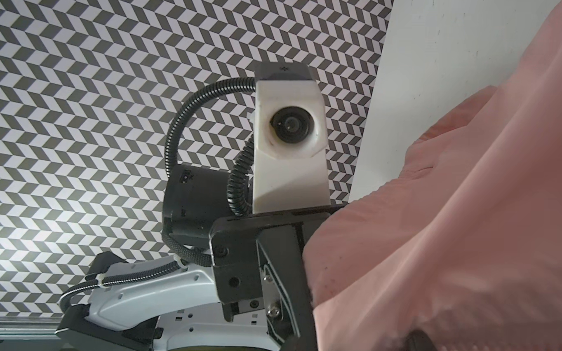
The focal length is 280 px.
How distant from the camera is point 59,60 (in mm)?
643

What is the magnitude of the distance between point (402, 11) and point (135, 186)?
2.302 ft

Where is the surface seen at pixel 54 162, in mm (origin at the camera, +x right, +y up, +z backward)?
(-452, 22, -687)

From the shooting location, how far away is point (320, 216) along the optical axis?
168 mm

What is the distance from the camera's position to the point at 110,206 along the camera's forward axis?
71.6 cm

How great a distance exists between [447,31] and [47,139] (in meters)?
0.783

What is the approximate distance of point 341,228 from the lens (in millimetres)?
143

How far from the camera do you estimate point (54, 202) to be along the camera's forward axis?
708mm

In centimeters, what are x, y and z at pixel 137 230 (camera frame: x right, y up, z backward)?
(-32.7, -12.7, -73.6)

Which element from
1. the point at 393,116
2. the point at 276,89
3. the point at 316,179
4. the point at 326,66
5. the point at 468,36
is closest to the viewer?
the point at 276,89

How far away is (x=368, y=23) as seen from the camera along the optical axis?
66.5 centimetres

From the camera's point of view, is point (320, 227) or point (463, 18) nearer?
point (320, 227)

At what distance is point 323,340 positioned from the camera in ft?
0.295

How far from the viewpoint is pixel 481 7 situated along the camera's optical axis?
0.335m

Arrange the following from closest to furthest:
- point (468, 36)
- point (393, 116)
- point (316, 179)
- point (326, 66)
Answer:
point (316, 179), point (468, 36), point (393, 116), point (326, 66)

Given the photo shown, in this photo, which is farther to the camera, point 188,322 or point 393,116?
point 393,116

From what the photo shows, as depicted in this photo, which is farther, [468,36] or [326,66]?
[326,66]

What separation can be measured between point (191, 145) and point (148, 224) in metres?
0.211

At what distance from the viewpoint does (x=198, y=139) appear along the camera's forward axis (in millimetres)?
692

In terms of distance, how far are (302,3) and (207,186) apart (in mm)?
551

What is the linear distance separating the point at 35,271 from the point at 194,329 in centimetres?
54.0

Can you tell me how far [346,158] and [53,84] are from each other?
63.2 cm

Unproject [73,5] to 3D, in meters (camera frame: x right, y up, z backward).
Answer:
(-0.365, 0.288, -0.619)
